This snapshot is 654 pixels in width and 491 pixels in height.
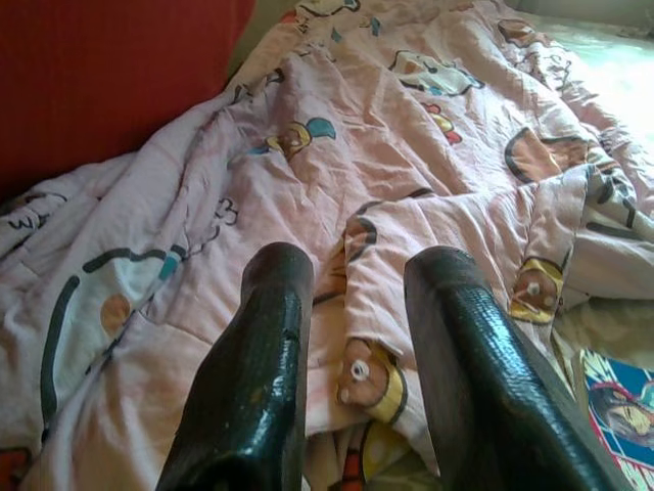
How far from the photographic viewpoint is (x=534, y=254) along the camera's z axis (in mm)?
414

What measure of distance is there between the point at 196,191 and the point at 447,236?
0.28m

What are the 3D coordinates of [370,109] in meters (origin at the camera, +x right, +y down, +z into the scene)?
(0.074, -0.226, 0.689)

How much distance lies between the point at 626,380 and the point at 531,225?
0.17m

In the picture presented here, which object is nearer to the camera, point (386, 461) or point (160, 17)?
point (386, 461)

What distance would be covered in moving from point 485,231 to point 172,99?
1.386 feet

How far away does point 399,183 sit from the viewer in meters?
0.56

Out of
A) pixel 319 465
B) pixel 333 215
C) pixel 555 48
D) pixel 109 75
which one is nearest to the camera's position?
pixel 319 465

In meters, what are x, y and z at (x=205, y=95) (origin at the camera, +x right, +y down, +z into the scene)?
(-0.185, -0.231, 0.635)

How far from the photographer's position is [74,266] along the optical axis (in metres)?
0.35

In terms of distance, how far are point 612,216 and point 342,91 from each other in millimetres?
461

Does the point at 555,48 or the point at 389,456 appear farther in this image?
the point at 555,48

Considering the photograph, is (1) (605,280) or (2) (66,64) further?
(1) (605,280)

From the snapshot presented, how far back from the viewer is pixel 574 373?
1.317 ft

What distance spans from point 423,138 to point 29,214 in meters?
0.52

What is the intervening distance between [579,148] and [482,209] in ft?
1.12

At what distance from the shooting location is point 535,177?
0.60 metres

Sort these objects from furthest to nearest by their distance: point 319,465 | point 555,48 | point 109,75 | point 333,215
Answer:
1. point 555,48
2. point 333,215
3. point 109,75
4. point 319,465

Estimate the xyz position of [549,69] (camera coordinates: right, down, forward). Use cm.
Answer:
(46.5, -36.7, 84.7)

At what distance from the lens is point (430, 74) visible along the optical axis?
2.684ft

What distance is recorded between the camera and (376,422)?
0.31m

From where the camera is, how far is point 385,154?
60.1cm

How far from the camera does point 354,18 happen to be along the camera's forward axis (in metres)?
0.99
